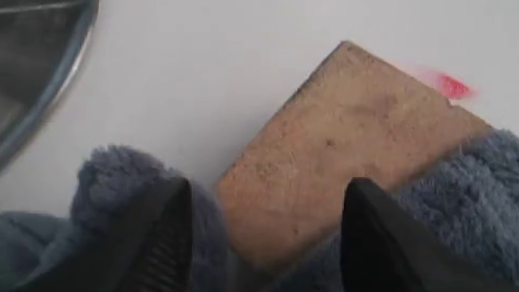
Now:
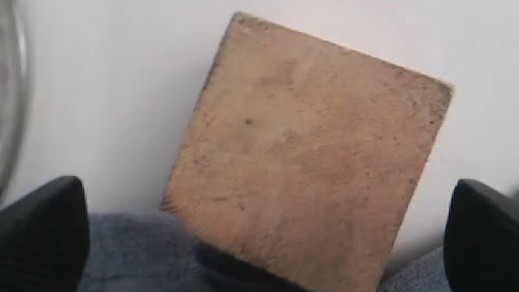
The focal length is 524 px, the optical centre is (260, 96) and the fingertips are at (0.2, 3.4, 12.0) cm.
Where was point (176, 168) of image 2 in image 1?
[235, 167]
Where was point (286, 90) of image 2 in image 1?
[378, 123]
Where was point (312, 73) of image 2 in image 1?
[411, 114]
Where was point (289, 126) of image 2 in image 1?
[372, 160]
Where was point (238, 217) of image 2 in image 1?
[287, 239]
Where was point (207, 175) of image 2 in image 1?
[267, 184]
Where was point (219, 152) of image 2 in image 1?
[287, 165]
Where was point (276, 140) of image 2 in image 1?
[355, 169]
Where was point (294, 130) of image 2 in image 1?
[377, 165]
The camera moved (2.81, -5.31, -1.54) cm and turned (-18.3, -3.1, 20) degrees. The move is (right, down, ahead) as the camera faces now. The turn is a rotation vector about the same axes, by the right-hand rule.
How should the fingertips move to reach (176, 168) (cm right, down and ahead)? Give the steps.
Same point in image 1: (235, 167)
Lens distortion: small
With the camera's turn undone = (235, 167) rotated by (18.3, 3.1, -20) degrees = (260, 1)
Disparity in y = 1 - 168 = -167 px
Pixels from centre = 1 - 96 = -95 px
Depth = (focal length * move down - pixels from centre * move ahead) / disparity = (524 * (-5.31) - (-95) * (-1.54)) / (-167) = (-2782.44 - 146.3) / (-167) = -2928.74 / (-167) = 17.5 cm
Right of the camera = (x - centre x) * depth / focal length = (176 - 260) * 17.5 / 524 = -2.8 cm
Down from the camera = (y - centre y) * depth / focal length = (168 - 96) * 17.5 / 524 = 2.4 cm
From the fingertips = (right, down, depth) - fingertips = (-2.8, 2.4, 17.5) - (0.2, 3.4, 12.0) = (-3.0, -1.0, 5.5) cm
Would the fingertips close on that exact spot? no
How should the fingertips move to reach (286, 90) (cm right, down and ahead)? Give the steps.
Same point in image 1: (378, 123)
Lens distortion: small
With the camera's turn undone = (378, 123) rotated by (18.3, 3.1, -20) degrees = (386, -96)
Disparity in y = -96 - 90 = -186 px
Pixels from centre = -96 - 96 = -192 px
Depth = (focal length * move down - pixels from centre * move ahead) / disparity = (524 * (-5.31) - (-192) * (-1.54)) / (-186) = (-2782.44 - 295.68) / (-186) = -3078.12 / (-186) = 16.5 cm
Right of the camera = (x - centre x) * depth / focal length = (286 - 260) * 16.5 / 524 = 0.8 cm
Down from the camera = (y - centre y) * depth / focal length = (90 - 96) * 16.5 / 524 = -0.2 cm
From the fingertips = (right, down, depth) - fingertips = (0.8, -0.2, 16.5) - (0.2, 3.4, 12.0) = (0.6, -3.6, 4.5) cm
Would the fingertips close on that exact spot? no
